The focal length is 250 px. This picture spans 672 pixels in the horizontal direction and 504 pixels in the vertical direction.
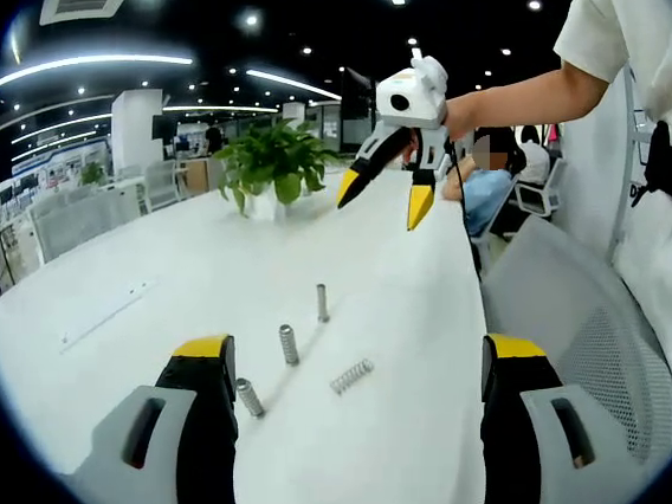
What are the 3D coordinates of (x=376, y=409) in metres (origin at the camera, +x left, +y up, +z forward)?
(-0.038, -0.163, 0.218)

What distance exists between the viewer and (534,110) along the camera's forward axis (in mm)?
225

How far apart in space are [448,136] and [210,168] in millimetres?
4826

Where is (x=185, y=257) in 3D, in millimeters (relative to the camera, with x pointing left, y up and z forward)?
(360, -19, 520)

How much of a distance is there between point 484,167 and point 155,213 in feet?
4.830

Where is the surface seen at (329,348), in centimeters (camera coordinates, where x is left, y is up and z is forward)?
(0.9, -12.2, 30.1)

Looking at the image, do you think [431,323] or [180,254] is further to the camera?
[180,254]

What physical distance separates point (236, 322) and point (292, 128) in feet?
1.789

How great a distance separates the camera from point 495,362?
7.8cm

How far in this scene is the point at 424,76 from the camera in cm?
20.9

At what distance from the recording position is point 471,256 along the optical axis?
0.512m

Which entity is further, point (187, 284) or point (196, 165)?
point (196, 165)

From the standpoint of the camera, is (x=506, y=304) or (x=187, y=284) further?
(x=187, y=284)

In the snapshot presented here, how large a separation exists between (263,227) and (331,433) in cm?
58.7

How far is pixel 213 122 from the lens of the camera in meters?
5.124

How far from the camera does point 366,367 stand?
27.0cm

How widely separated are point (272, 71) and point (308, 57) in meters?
0.959

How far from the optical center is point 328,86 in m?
4.765

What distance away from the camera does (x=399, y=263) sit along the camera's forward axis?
1.634 ft

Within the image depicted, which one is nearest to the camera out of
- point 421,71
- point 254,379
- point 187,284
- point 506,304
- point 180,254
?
point 421,71

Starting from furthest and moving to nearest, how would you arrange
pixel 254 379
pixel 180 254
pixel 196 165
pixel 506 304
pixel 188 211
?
1. pixel 196 165
2. pixel 188 211
3. pixel 180 254
4. pixel 506 304
5. pixel 254 379

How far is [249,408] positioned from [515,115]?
0.485 meters

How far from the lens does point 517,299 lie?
0.303 m
